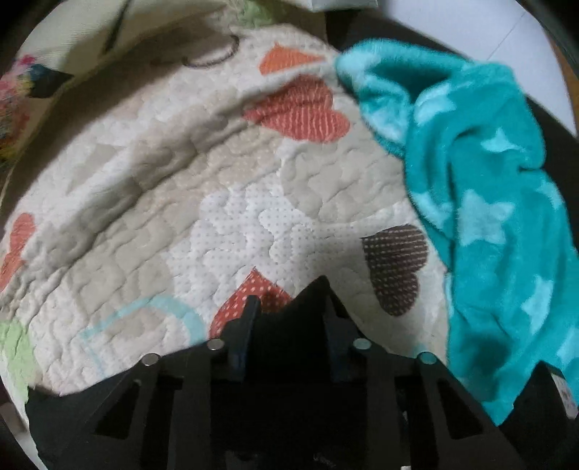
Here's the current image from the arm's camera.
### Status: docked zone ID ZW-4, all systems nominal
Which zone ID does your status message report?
The status message reports zone ID ZW-4.

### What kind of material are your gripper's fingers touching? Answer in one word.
Fabric

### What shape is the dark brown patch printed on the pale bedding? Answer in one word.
Heart

### Which sits further from the lens, the spot near (289, 339) or the cream quilt near (181, 202)?
The cream quilt

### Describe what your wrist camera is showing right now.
Black gripper fingers are at a bunched-up piece of black fabric on a cream quilted cover with heart designs, with a turquoise star-patterned cloth lying to the right.

